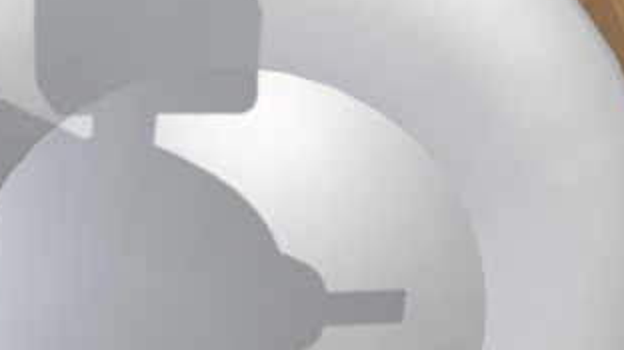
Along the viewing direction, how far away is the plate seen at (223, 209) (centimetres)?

14.5cm

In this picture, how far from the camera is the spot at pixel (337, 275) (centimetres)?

15.3cm

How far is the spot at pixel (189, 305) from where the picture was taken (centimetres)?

14.7cm

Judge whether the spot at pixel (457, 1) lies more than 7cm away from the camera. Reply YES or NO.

YES

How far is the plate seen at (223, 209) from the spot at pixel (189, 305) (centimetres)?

2.7cm

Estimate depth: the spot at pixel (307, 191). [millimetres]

148mm

